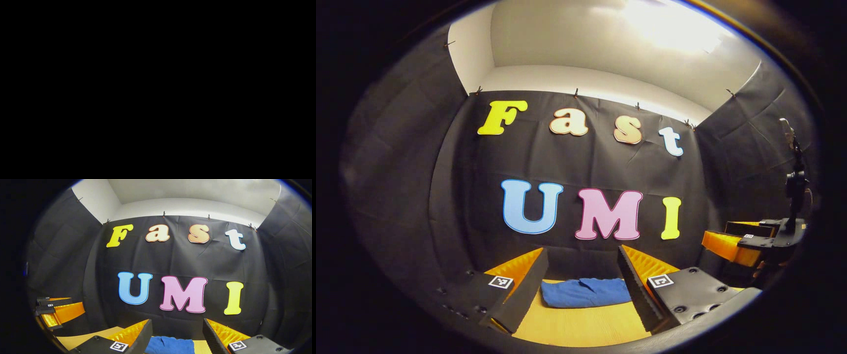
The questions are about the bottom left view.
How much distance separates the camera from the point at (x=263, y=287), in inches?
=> Close to 20.1 in.
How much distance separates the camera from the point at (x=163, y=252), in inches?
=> Close to 35.7 in.
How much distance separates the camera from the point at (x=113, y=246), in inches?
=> Close to 41.9 in.
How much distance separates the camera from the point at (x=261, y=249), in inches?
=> Close to 24.5 in.
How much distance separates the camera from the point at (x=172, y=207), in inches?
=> Close to 50.5 in.
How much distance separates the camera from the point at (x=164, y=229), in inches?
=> Close to 40.7 in.
